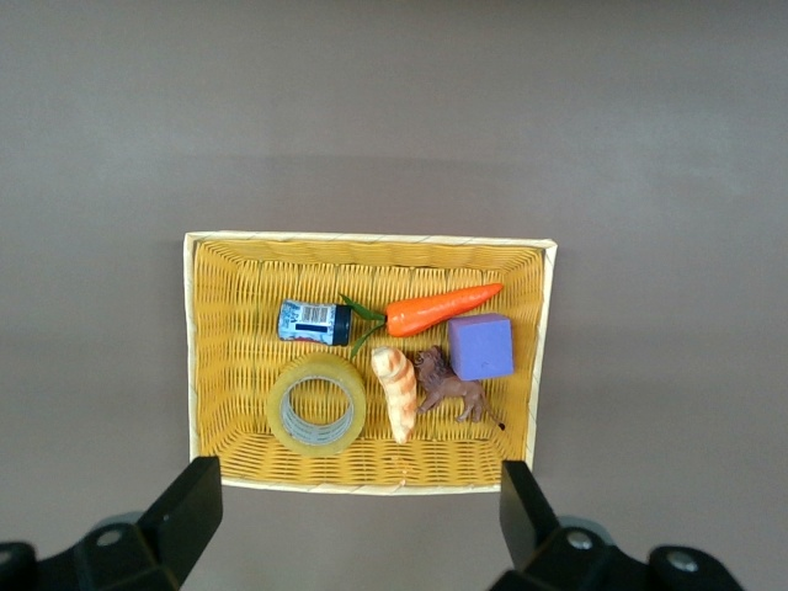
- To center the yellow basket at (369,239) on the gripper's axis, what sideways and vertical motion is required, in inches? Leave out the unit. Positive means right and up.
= (-0.5, 3.2)
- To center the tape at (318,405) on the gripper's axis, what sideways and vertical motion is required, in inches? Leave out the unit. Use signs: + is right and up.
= (-3.1, -4.5)
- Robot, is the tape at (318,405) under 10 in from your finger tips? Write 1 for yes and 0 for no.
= 0
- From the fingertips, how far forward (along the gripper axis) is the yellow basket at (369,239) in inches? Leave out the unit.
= 12.0
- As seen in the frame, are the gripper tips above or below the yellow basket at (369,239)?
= below
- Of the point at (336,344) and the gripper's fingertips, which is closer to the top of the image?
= the point at (336,344)
